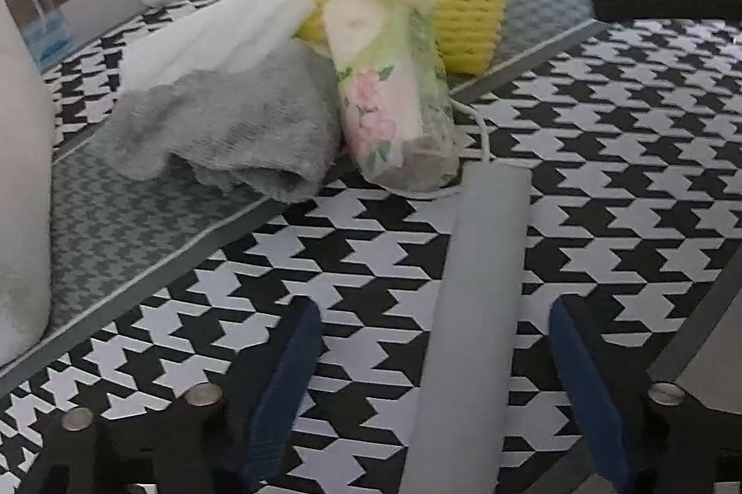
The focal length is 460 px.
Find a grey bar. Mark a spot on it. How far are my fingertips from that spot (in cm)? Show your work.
Where the fingertips would meet: pixel (432, 303), depth: about 13.1 cm
Grey bar: pixel (474, 336), depth: about 11.5 cm
Ahead = object depth - fingertip depth = 11.5 - 13.1 = -1.6 cm
Right of the fingertips: about 1.1 cm
Down from the fingertips: about 0.5 cm
Straight-line distance = sqrt(ahead^2 + right^2 + down^2) = sqrt((-1.6)^2 + 1.1^2 + 0.5^2) = 2.0 cm
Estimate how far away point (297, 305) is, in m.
0.109
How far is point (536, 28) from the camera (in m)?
0.224
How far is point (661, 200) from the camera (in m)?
0.152
